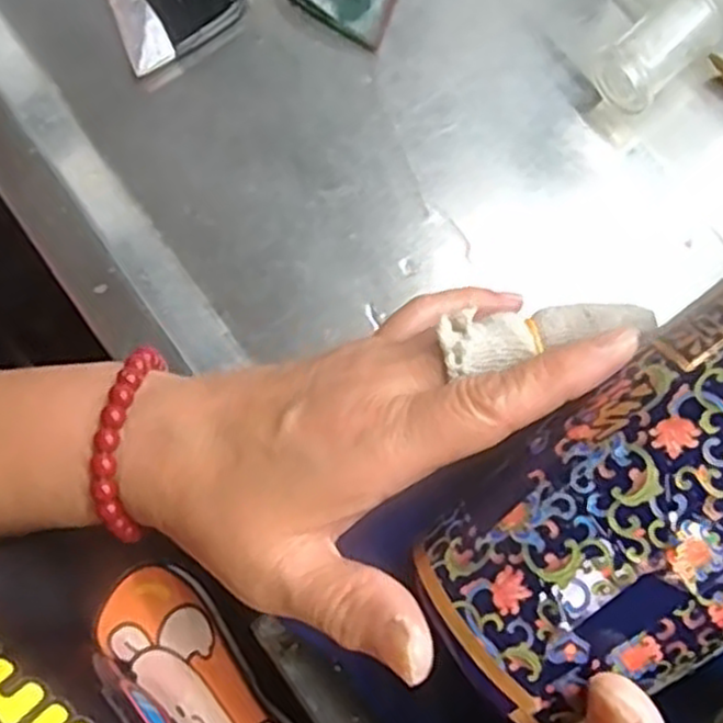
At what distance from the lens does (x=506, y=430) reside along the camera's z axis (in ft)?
0.773

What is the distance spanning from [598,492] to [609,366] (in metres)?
0.038

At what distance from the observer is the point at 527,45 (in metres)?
0.388

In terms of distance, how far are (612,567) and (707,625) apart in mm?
30

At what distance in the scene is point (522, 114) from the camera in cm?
37.8

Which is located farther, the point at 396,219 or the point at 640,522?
the point at 396,219

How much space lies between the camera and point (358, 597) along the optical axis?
0.760 ft

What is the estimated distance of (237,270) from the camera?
0.363 m

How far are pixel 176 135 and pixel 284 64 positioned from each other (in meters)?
0.058

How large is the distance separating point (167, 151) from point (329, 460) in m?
0.201

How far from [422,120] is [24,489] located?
0.222 metres

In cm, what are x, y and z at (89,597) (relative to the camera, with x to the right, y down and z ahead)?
(-9.1, 8.1, 29.4)

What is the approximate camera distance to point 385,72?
38.6 centimetres

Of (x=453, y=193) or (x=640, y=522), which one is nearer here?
(x=640, y=522)

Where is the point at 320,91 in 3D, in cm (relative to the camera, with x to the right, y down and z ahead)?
(-1.6, -11.9, 38.5)

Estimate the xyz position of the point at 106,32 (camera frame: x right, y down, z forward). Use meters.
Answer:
(-0.111, -0.146, 0.400)

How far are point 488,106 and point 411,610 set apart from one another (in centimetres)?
24.1

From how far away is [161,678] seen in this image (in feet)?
0.989

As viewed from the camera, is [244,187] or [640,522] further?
[244,187]

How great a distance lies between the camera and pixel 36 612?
26.6 centimetres

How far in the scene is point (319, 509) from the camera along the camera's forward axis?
24.2 centimetres
